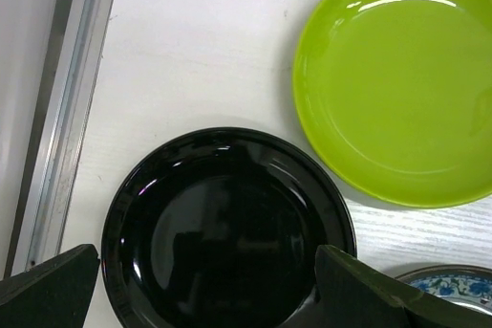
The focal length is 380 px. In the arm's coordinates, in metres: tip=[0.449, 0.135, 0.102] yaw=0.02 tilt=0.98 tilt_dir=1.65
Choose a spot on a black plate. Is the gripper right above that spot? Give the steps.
Black plate: pixel (223, 251)
Going straight down, the gripper lands at: (227, 251)
Offset right in the image ≈ -0.002 m
Offset up in the image ≈ 0.000 m
Image right, in the arm's axes = (cos(yaw), sin(yaw)) = (cos(0.02), sin(0.02)) = (1.000, 0.020)
Image up, in the arm's axes = (-sin(yaw), cos(yaw)) = (-0.020, 1.000)
Move = offset right · image right + offset up · image up = -0.002 · (1.000, 0.020) + 0.000 · (-0.020, 1.000) = (-0.002, 0.000) m
Goal = tip + move = (0.449, 0.135) + (-0.002, 0.000) = (0.447, 0.135) m
Length of the move = √((-0.002)² + 0.000²) = 0.002 m
Lined up (within 0.02 m)? 0.002 < 0.02, so yes
